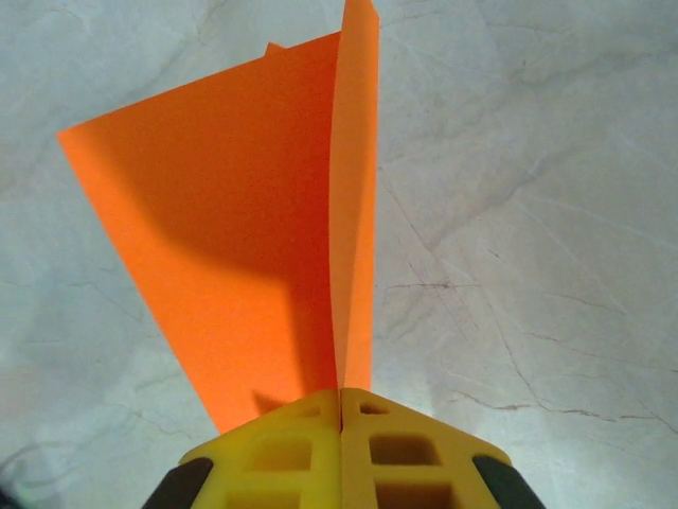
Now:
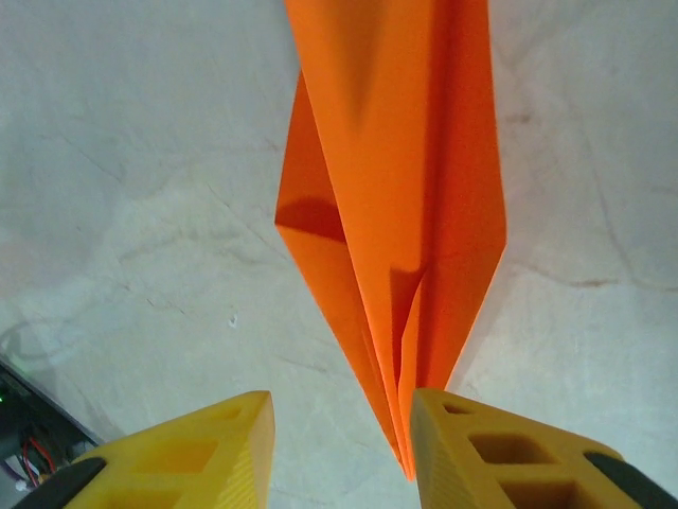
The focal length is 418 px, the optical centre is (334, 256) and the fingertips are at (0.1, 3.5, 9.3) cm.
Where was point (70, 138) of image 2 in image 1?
[98, 286]
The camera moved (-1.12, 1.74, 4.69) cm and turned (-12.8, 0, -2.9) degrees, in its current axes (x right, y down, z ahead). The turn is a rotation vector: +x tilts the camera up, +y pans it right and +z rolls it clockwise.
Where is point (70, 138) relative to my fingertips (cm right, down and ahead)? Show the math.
Same point in image 1: (98, 286)
Lens distortion: small
Without the rotation = (98, 286) rotated by (12.8, 0, 2.9) degrees = (96, 180)
Shift in y = 180 - 138 = 42 px
Pixels from centre = 180 - 256 = -76 px
Depth = (focal length · move down - pixels from centre · move ahead) / shift = (418 · 1.74 - (-76) · 4.69) / 42 = (727.32 - (-356.44)) / 42 = 1083.76 / 42 = 25.8 cm
Right of the camera ≈ -16.5 cm
Down from the camera ≈ -7.3 cm
Offset = (right, down, depth) - fingertips = (-16.5, -7.3, 25.8) - (0.1, 3.5, 9.3) = (-16.6, -10.8, 16.5) cm
Between the fingers? no
